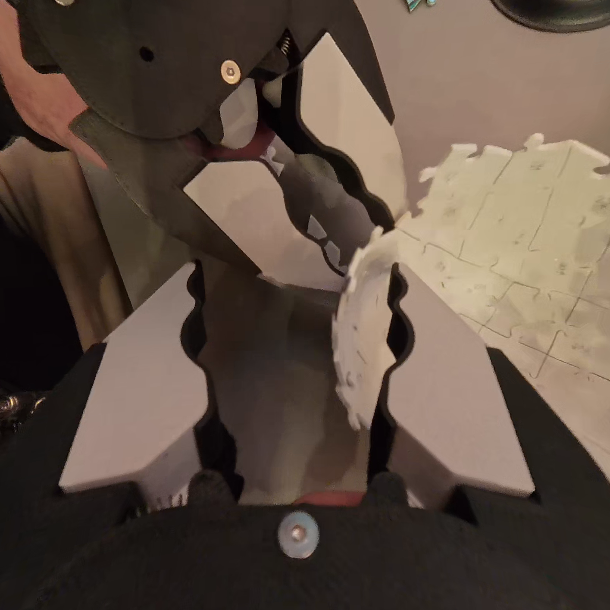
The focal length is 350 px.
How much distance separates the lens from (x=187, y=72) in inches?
3.82

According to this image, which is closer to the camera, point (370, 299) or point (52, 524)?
point (52, 524)

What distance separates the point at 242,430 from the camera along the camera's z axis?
189 millimetres

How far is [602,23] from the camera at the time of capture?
18.1 cm

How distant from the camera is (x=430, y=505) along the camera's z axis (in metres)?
0.068

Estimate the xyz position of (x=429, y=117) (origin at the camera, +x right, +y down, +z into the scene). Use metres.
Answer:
(0.070, -0.107, 0.196)

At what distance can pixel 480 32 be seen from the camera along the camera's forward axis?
0.647 feet

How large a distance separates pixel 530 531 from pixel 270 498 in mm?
150

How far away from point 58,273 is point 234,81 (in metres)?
0.201

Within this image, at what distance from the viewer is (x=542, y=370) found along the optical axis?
0.476 feet

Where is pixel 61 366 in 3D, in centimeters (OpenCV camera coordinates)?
(-14.6, 3.6, 20.4)

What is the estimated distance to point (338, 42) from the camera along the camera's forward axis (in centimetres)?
11.5

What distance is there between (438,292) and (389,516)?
12.9 cm

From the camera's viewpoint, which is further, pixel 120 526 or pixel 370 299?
pixel 370 299

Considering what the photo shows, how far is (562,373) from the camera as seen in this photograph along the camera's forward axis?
139mm

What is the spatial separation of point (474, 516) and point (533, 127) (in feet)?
0.661

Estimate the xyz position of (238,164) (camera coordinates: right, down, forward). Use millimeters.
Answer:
(-23, -48, 115)

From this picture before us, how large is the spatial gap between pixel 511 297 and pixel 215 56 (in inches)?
5.75

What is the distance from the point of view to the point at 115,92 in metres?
0.092

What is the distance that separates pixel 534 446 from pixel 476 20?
0.238 m
